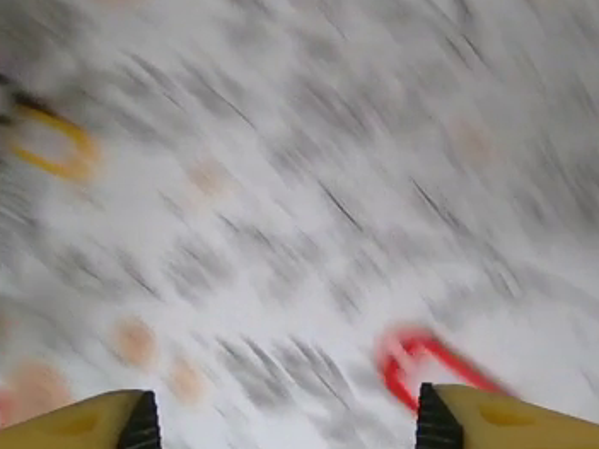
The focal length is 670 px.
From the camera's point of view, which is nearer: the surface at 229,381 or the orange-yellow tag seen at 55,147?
surface at 229,381

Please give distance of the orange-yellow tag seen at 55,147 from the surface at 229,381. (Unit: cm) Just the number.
12.6

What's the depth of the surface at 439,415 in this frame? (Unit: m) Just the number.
0.083

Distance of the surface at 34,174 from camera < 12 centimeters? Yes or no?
No.

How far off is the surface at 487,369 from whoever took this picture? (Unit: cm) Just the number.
20.6

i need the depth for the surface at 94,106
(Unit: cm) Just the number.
27.4

